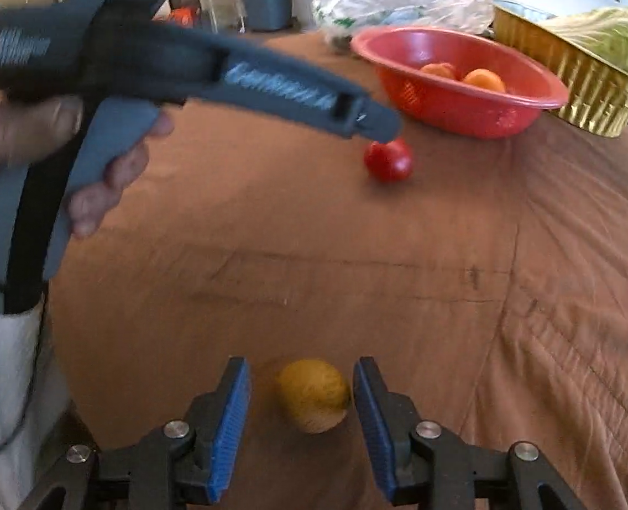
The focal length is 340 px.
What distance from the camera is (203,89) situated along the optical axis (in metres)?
0.078

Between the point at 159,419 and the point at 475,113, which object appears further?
the point at 475,113

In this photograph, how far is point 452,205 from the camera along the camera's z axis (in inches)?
7.50

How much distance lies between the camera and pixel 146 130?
0.112m

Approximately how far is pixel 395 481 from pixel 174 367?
108 millimetres

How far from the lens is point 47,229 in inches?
3.67

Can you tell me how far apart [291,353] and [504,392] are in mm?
94

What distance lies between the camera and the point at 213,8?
2249 millimetres

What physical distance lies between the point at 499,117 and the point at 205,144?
22.7 cm

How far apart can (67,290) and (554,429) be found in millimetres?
267

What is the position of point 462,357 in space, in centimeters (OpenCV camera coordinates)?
(6.4, 4.3, 13.1)

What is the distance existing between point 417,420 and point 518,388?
0.232 feet

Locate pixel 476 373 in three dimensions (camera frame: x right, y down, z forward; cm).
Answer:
(6.9, 4.9, 12.5)

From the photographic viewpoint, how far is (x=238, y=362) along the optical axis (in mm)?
106

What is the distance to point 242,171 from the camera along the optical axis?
222mm

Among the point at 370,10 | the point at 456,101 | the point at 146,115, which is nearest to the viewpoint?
the point at 146,115

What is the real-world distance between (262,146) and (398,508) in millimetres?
235

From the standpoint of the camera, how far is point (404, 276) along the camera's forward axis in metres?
0.159

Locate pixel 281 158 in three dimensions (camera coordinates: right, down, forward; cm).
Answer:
(-2.2, -6.7, 22.8)

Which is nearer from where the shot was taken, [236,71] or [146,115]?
[236,71]

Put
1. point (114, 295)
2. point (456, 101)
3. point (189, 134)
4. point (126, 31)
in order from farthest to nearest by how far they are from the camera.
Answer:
point (189, 134) → point (456, 101) → point (114, 295) → point (126, 31)

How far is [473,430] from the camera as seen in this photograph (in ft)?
0.360

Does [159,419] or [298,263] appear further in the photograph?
[298,263]
